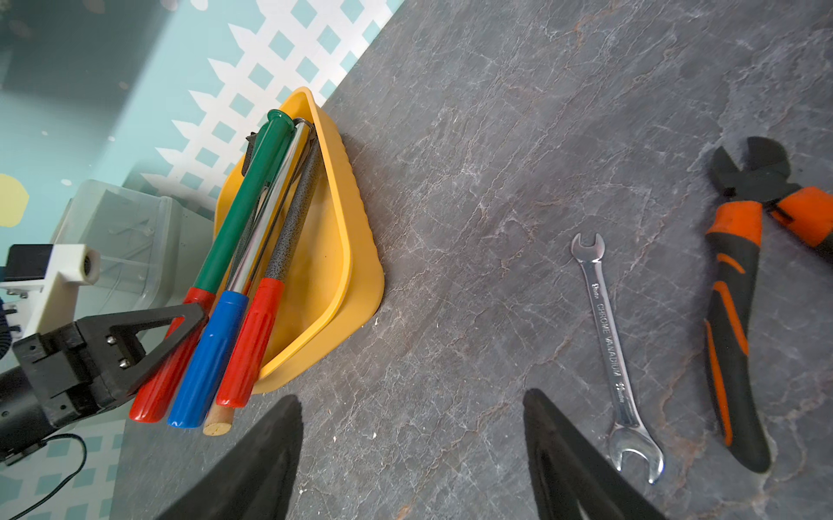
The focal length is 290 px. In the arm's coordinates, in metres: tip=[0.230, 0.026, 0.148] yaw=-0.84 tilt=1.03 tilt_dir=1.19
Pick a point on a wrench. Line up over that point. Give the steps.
Wrench: pixel (629, 437)
Spot straight below the gripper: (534, 404)
Offset right in the image ≈ 0.050 m
Offset up in the image ≈ -0.014 m
Image right, in the arm's axes = (cos(yaw), sin(yaw)) = (cos(-0.84), sin(-0.84)) = (0.667, -0.745)
Image up, in the arm's axes = (-sin(yaw), cos(yaw)) = (0.745, 0.667)
Move = offset right × image right + offset up × image up = 0.050 × (0.667, -0.745) + (-0.014) × (0.745, 0.667) = (0.023, -0.047) m
Goal = tip + move = (0.230, 0.026) + (0.023, -0.047) = (0.253, -0.021) m
Length of the move = √(0.023² + (-0.047)²) = 0.052 m
Already lined up (within 0.02 m)? 0.052 ≥ 0.02, so no
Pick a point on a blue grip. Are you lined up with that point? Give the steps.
Blue grip: pixel (206, 369)
Spot straight below the gripper: (534, 404)
Offset right in the image ≈ -0.245 m
Offset up in the image ≈ 0.022 m
Image right, in the arm's axes = (cos(yaw), sin(yaw)) = (cos(-0.84), sin(-0.84)) = (0.667, -0.745)
Image up, in the arm's axes = (-sin(yaw), cos(yaw)) = (0.745, 0.667)
Move = offset right × image right + offset up × image up = -0.245 × (0.667, -0.745) + 0.022 × (0.745, 0.667) = (-0.147, 0.197) m
Goal = tip + move = (0.230, 0.026) + (-0.147, 0.197) = (0.083, 0.223) m
Length of the move = √((-0.147)² + 0.197²) = 0.246 m
Lined up (within 0.02 m)? 0.246 ≥ 0.02, so no
